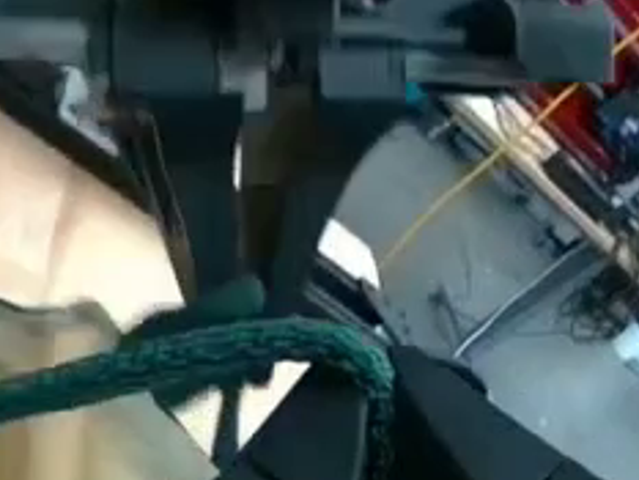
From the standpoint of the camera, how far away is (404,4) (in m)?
0.22

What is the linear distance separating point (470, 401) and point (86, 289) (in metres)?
0.41

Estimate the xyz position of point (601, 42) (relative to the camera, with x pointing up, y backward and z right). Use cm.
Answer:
(5.1, -23.1, 7.2)

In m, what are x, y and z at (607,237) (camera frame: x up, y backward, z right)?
(0.008, -2.575, 0.818)

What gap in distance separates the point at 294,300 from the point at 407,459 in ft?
0.44

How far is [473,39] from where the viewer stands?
226mm

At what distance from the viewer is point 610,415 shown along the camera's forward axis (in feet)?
12.52

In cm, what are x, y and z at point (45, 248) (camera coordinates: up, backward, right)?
(-0.4, -46.8, -14.6)

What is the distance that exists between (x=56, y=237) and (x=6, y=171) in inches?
1.79

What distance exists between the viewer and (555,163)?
251.7cm

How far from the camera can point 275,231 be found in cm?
21.7

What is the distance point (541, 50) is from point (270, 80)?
0.07 metres

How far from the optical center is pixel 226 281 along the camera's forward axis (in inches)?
8.35

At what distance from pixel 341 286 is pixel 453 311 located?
272.9 centimetres

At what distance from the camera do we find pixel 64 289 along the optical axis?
46.1 cm

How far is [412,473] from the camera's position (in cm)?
8.6

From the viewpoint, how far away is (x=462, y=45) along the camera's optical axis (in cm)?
22.6
